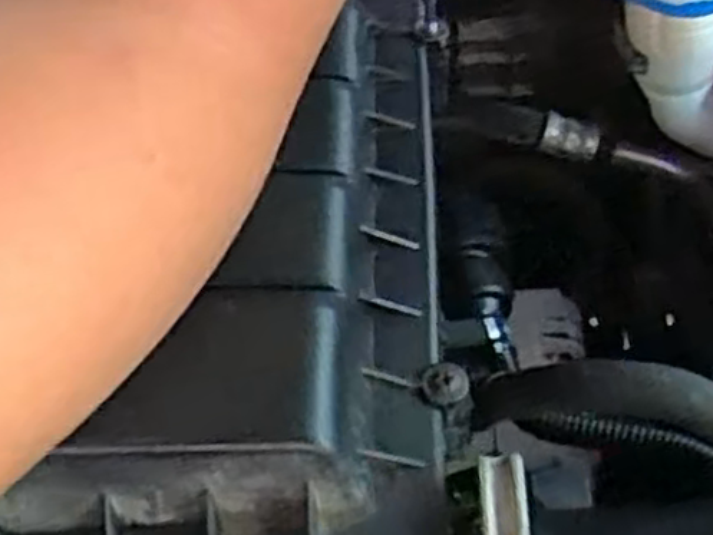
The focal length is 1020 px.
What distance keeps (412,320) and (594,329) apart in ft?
0.977

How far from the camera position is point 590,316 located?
56.1 cm

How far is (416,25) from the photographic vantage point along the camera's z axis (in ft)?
1.165

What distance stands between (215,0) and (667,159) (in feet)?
1.397

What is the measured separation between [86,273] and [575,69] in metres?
0.432

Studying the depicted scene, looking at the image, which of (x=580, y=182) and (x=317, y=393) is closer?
(x=317, y=393)

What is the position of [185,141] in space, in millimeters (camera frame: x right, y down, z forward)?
(-33, -25, 210)

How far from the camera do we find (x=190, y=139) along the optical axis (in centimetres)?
21.0

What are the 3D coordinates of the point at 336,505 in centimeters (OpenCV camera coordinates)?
(-0.4, 5.6, 24.7)

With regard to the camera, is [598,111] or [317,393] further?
[598,111]

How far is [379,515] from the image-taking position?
0.827 feet

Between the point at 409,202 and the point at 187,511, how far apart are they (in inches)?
4.41

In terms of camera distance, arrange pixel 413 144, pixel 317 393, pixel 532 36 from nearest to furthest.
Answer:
1. pixel 317 393
2. pixel 413 144
3. pixel 532 36

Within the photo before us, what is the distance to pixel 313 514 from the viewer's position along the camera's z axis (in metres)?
0.247

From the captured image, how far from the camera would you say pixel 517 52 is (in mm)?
578

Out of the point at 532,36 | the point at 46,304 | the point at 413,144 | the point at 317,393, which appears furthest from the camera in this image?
the point at 532,36

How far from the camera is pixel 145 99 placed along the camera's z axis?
0.205 meters

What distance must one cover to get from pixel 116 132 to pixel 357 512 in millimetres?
106

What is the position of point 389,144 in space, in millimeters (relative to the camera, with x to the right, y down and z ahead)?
(11, -39, 325)

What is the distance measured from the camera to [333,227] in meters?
0.284

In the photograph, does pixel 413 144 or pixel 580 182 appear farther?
pixel 580 182

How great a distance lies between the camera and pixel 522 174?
0.578 m

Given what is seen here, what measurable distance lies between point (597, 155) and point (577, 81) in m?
0.045
